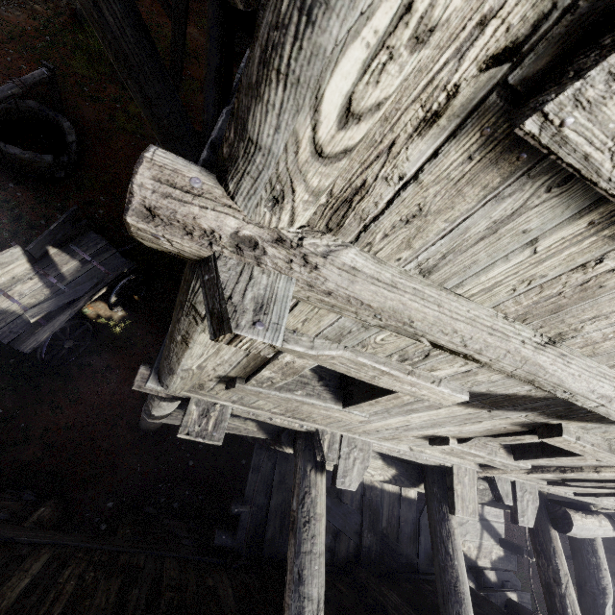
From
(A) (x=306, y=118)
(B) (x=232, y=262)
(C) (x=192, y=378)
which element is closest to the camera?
(A) (x=306, y=118)

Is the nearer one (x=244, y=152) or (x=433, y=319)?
(x=244, y=152)

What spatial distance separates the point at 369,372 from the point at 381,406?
34.3 inches

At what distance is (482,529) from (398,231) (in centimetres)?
1013

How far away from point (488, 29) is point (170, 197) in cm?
85

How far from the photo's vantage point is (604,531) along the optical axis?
18.3 feet

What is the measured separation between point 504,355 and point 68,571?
563cm

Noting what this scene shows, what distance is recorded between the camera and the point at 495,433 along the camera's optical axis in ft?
9.84

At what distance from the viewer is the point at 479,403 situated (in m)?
2.34

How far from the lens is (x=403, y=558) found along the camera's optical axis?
666cm

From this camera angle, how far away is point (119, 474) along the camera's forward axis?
22.8ft

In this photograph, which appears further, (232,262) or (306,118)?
(232,262)

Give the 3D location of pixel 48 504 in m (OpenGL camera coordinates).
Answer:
(-4.86, -3.69, -5.77)

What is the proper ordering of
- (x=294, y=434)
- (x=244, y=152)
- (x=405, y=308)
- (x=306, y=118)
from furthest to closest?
(x=294, y=434) → (x=405, y=308) → (x=244, y=152) → (x=306, y=118)

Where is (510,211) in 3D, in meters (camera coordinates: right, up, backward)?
(0.61, 0.29, -0.92)

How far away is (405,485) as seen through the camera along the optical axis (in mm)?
4977

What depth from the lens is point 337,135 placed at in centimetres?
75

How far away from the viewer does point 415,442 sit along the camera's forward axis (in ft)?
12.8

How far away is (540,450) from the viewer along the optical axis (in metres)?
3.43

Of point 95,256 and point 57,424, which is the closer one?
point 57,424

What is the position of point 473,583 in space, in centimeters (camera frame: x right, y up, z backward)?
(387, -645, -718)

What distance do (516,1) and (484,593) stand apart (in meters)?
10.5

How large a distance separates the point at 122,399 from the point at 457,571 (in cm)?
744
